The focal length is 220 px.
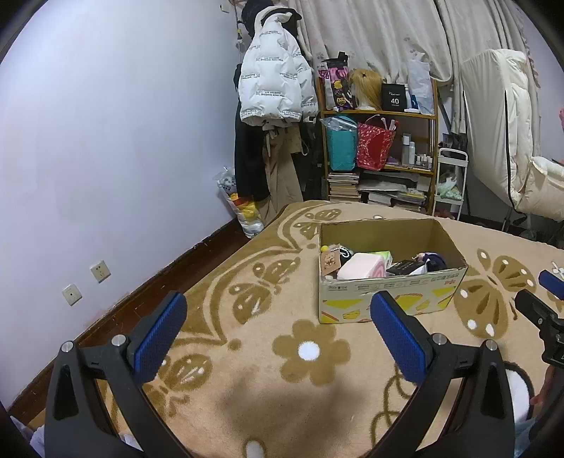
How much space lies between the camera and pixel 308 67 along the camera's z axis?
36.52 inches

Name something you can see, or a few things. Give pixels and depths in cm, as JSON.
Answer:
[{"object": "beige blanket", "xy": [317, 398], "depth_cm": 21.8}, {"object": "wooden shelf", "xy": [417, 115], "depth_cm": 87.7}, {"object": "white puffer jacket", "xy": [273, 75], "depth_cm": 82.8}, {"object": "cardboard box", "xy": [351, 295], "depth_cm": 28.0}]

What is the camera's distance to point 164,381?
0.243m

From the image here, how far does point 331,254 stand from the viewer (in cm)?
34.9

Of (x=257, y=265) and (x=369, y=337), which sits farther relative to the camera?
(x=257, y=265)

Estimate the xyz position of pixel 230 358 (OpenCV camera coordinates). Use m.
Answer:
(-0.073, 0.193, 0.280)

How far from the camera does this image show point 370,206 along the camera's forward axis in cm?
68.4

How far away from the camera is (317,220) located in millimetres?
662

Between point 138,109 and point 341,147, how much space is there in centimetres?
110.3

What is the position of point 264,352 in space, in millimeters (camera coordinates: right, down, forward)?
(-22, 184, 290)

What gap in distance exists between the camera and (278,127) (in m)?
1.129

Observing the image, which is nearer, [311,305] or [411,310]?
[411,310]

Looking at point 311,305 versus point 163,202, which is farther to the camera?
point 163,202

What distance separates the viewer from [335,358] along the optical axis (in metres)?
0.270

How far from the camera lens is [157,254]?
105.6cm

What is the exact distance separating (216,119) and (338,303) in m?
1.296

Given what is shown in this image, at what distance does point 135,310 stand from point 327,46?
1953 millimetres

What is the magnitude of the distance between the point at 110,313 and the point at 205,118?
3.988ft
